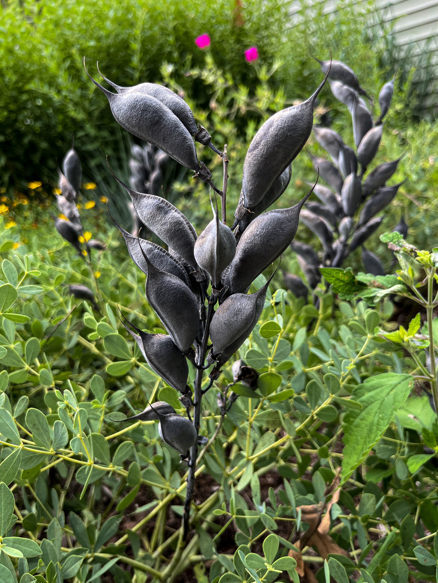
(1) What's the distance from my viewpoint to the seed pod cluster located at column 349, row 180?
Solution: 14.0 inches
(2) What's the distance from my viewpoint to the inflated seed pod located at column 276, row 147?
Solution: 6.9 inches
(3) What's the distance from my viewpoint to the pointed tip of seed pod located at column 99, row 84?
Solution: 7.3 inches
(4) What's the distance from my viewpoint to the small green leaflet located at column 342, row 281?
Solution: 10.4 inches
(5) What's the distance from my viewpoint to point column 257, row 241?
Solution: 7.1 inches
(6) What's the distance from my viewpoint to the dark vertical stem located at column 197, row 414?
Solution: 8.2 inches
